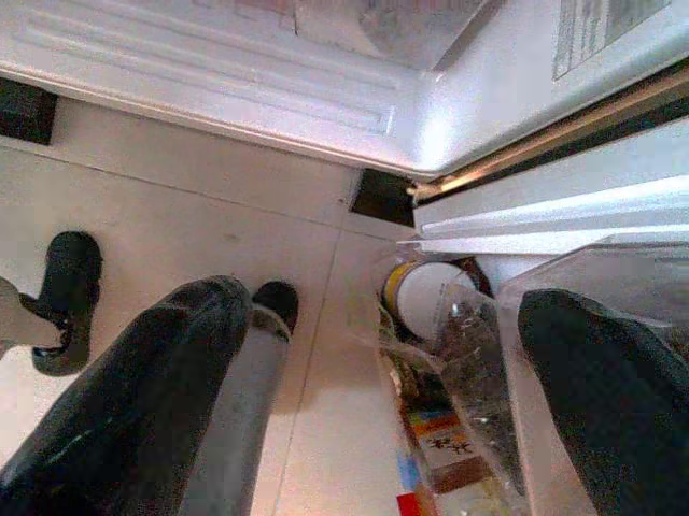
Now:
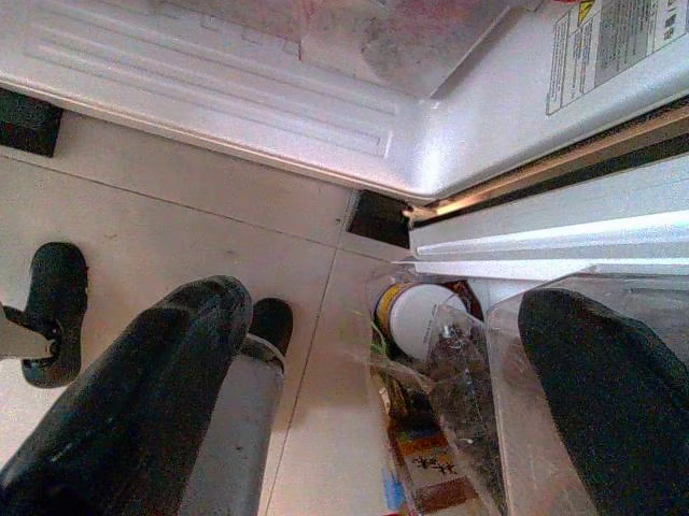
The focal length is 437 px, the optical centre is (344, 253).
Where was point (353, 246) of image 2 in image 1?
[357, 226]
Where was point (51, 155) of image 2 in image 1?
[47, 143]
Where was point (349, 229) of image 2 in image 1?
[352, 209]
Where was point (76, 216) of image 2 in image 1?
[78, 204]
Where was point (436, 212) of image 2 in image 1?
[441, 188]
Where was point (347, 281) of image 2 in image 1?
[352, 261]
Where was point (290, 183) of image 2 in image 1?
[291, 164]
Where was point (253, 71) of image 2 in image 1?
[248, 48]
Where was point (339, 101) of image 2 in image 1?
[338, 77]
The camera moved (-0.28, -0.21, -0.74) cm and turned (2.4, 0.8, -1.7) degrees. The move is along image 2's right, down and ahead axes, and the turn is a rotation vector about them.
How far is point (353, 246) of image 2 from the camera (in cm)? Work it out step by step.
Match in image 1: (357, 226)
Lens distortion: small
With the camera's turn undone = (357, 226) rotated by (-2.4, -0.8, 1.7) degrees = (351, 245)
Disparity in x = 351 - 353 = -2 px, too small to triangulate
Depth ≈ 65.6 cm
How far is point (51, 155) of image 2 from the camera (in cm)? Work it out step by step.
Match in image 1: (47, 143)
Lens distortion: small
With the camera's turn undone = (47, 143) rotated by (-2.4, -0.8, 1.7) degrees = (44, 153)
Disparity in x = 44 - 51 = -7 px, too small to triangulate
Depth ≈ 59.9 cm
